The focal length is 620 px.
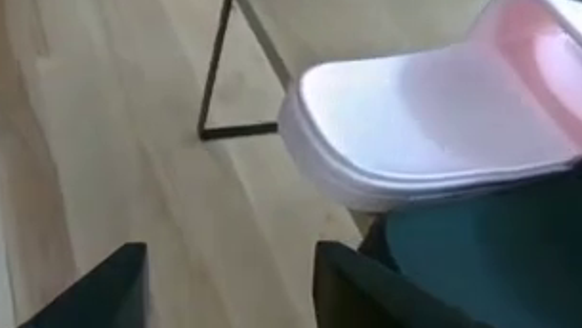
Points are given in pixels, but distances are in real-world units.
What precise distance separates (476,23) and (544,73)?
0.138 ft

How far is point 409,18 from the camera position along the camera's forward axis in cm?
40.4

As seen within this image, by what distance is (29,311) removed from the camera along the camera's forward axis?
1.170 ft

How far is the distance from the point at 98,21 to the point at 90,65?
0.07 m

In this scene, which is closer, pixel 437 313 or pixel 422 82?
pixel 437 313

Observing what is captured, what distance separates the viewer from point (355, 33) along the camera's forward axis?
37.8 centimetres

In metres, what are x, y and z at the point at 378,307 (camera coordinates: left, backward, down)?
(-0.011, -0.082, 0.018)

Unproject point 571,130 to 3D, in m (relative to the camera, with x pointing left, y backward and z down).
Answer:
(-0.125, -0.306, -0.015)

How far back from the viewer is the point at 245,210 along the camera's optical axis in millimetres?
456

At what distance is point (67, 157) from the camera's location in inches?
17.43

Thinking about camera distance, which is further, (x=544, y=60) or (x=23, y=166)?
(x=23, y=166)

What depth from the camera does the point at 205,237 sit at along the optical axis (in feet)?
1.41

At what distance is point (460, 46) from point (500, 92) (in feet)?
0.11

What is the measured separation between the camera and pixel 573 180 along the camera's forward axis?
28.6 centimetres

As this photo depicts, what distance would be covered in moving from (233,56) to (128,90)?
112 mm

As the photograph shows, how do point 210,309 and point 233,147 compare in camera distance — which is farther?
point 233,147

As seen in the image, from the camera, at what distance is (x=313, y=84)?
0.918ft
